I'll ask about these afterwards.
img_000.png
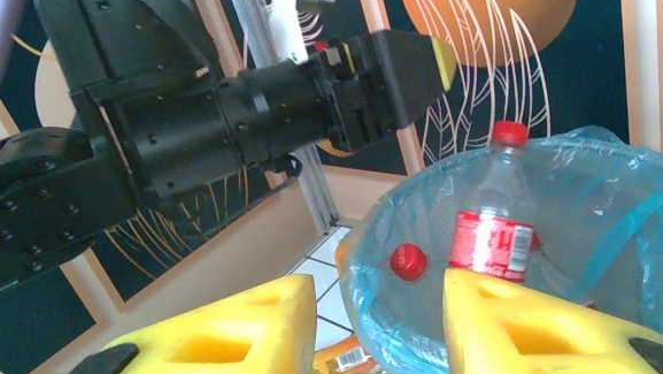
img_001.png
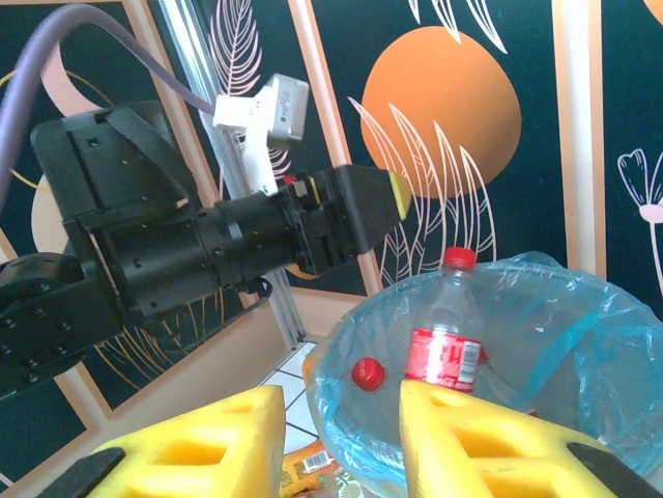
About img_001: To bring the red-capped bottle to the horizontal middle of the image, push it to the left.
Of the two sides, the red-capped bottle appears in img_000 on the right.
